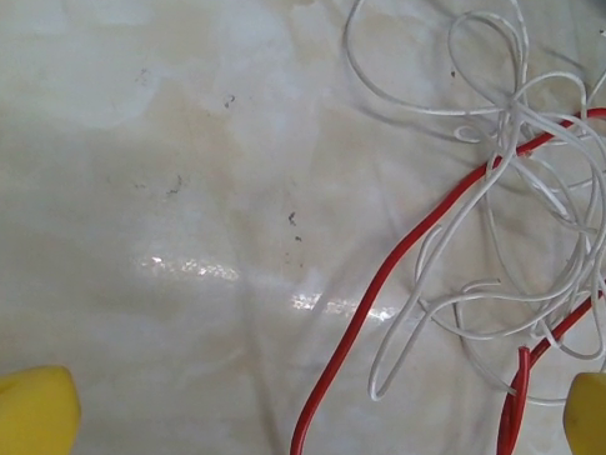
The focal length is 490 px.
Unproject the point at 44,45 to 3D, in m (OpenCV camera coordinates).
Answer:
(-0.061, -0.043, 0.116)

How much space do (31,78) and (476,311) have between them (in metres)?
0.150

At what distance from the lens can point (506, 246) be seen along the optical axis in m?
0.177

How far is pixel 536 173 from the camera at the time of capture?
0.606 feet

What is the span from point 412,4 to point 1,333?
15.2 cm

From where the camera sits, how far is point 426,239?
16.1cm

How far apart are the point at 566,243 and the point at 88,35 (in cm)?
18.0

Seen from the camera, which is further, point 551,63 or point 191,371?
point 551,63

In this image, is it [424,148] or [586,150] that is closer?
[424,148]

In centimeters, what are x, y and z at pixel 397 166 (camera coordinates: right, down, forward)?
(3.1, -2.0, 15.8)

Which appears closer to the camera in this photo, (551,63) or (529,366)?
(529,366)

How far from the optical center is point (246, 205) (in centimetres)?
13.6

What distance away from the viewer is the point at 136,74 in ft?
0.410

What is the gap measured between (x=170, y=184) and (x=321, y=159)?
4.5 cm

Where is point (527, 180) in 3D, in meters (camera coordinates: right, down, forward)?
(0.084, -0.018, 0.181)

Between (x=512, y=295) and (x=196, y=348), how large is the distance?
11.4 cm

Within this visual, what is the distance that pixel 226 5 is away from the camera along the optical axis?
0.443 ft

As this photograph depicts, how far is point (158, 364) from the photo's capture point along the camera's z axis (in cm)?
12.6

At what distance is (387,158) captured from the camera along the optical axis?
156 mm

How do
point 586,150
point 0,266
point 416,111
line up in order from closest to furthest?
point 0,266 < point 416,111 < point 586,150

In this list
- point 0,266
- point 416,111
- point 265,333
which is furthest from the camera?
point 416,111

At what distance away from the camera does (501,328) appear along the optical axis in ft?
0.575

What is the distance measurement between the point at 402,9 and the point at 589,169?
0.104 meters
